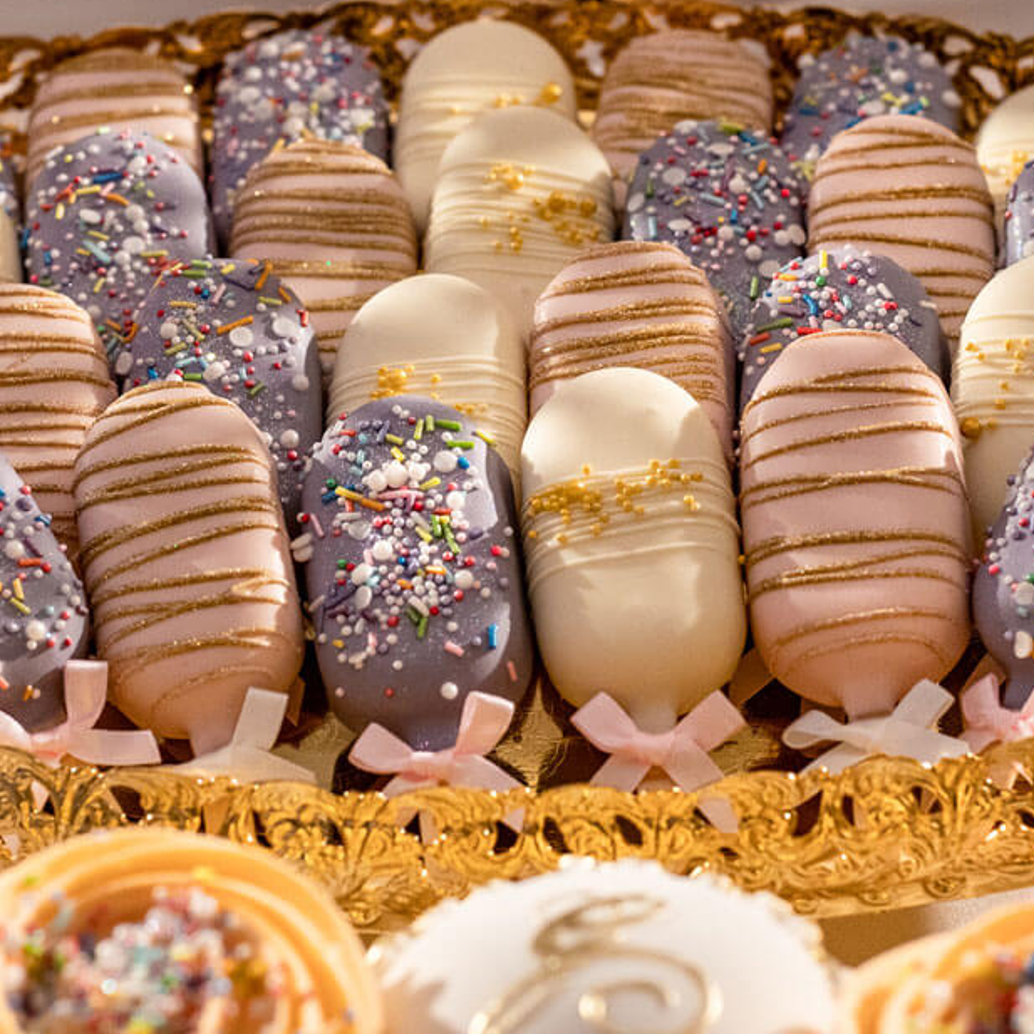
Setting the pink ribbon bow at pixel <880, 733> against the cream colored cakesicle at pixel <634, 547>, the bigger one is the cream colored cakesicle.
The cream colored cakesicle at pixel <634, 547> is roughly 1.5 in across.
